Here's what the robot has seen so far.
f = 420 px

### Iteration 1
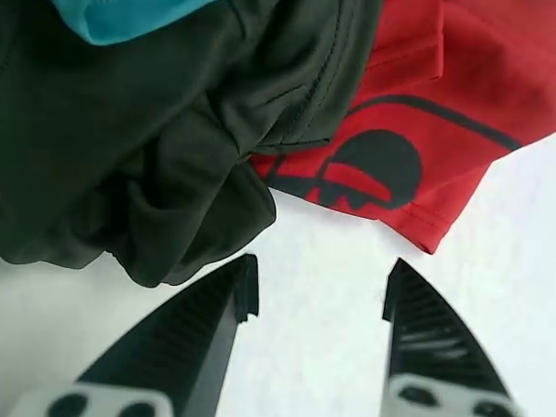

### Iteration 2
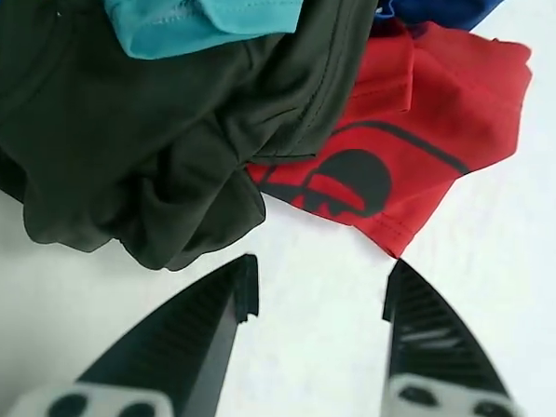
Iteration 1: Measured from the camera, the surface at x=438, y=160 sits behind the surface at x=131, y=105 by 3.0 cm.
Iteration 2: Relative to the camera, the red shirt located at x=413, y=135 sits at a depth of 18.7 cm.
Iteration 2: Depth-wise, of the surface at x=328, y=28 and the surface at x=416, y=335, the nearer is the surface at x=416, y=335.
